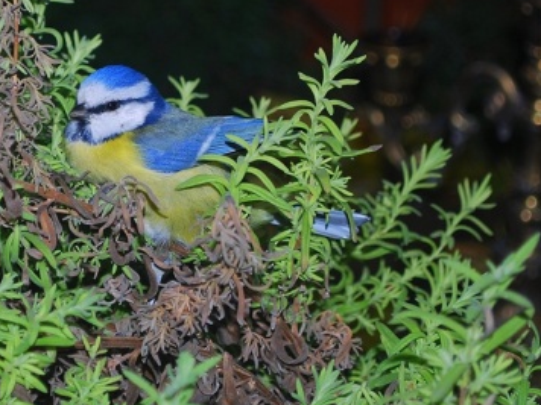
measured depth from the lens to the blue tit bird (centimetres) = 63
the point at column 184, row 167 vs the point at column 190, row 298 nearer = point at column 190, row 298
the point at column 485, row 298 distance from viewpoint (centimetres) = 45
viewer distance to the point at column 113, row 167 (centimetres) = 65
